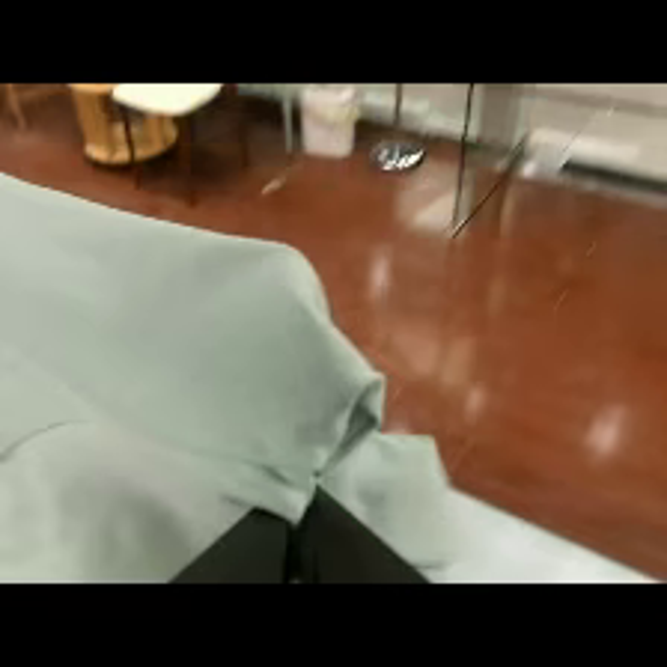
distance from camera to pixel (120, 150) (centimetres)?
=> It's roughly 300.4 cm from the lens.
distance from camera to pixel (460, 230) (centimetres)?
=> It's roughly 251.3 cm from the lens.
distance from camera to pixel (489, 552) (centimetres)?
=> It's roughly 67.7 cm from the lens.
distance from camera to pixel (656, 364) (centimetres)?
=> It's roughly 201.4 cm from the lens.
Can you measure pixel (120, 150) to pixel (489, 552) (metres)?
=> Estimated: 2.761 m.
